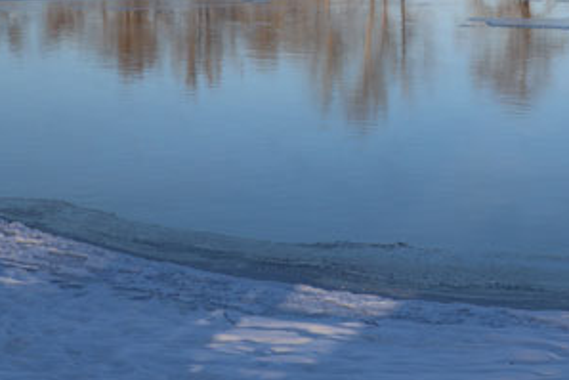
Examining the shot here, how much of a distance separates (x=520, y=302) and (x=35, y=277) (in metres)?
2.35

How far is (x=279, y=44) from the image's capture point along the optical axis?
13653 mm

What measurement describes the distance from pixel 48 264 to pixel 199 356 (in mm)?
1708

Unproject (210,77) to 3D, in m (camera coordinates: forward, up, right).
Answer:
(11.78, 1.08, -0.70)

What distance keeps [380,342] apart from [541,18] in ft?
37.1

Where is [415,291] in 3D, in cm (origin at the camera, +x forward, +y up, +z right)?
(604, -49, 64)

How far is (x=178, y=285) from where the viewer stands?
19.8ft

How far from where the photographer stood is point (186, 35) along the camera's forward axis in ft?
47.3

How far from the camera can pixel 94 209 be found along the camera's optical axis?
7445 mm

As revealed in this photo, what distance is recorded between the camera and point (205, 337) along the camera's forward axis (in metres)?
5.20

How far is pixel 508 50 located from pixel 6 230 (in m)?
7.56

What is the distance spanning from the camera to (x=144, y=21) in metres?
15.5

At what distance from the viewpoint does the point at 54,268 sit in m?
6.31

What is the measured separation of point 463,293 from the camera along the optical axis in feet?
19.7

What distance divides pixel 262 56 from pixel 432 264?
6.77 metres

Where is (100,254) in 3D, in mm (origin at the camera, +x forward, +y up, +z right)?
(6551, -333, -957)

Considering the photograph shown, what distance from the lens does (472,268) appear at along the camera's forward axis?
20.9 feet
